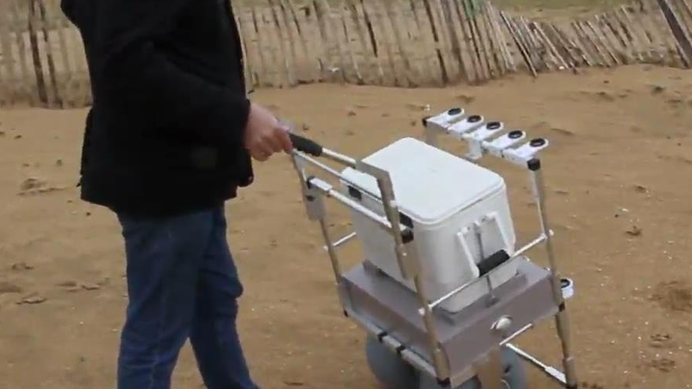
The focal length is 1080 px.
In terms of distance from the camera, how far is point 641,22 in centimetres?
973

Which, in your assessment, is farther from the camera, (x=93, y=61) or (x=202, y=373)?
(x=202, y=373)

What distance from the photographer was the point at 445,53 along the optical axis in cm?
902

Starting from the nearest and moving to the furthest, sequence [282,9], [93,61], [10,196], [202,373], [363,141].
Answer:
[93,61] < [202,373] < [10,196] < [363,141] < [282,9]

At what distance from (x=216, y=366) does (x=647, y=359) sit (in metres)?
1.54

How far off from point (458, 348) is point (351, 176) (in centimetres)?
57

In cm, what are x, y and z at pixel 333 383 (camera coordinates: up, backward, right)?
(-63, -363, -4)

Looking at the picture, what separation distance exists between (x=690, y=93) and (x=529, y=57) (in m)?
1.63

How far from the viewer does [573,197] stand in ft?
18.5

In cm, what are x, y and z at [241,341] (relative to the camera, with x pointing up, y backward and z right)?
(-55, -405, -39)

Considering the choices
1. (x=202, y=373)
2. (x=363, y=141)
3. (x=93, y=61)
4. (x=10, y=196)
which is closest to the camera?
(x=93, y=61)

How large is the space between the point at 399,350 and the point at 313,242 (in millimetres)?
2088

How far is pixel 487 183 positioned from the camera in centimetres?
285

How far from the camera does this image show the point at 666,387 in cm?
347

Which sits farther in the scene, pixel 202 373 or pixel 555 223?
pixel 555 223

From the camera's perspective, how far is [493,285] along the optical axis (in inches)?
117

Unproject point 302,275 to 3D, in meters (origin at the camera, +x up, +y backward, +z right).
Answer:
(-0.35, -4.66, -0.19)

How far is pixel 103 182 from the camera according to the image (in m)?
2.58

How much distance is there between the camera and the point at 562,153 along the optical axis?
6585 millimetres

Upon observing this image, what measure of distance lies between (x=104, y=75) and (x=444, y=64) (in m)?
6.81

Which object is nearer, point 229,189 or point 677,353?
point 229,189

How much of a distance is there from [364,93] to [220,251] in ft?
19.1

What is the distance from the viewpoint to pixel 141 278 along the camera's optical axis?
265cm
